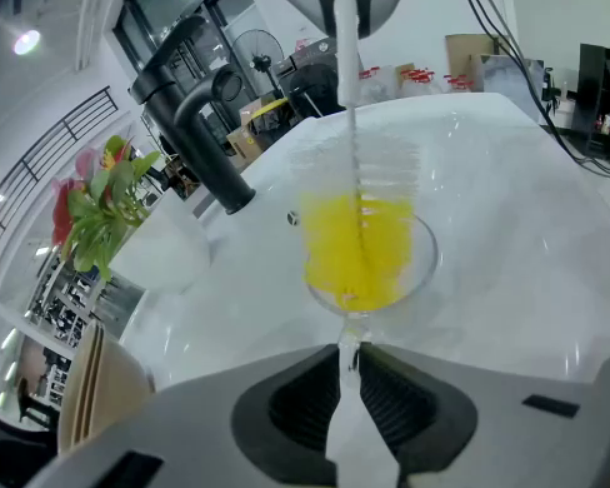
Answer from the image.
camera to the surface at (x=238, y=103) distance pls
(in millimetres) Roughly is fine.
2559mm
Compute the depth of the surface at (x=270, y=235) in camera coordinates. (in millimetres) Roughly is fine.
170mm
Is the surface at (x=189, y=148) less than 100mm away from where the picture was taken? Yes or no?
No
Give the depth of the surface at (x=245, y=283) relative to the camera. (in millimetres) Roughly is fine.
143mm
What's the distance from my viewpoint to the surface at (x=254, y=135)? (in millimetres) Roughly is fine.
2147mm
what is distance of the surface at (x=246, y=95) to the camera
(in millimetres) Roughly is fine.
2398mm
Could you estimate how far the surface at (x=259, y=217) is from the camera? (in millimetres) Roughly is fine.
198mm
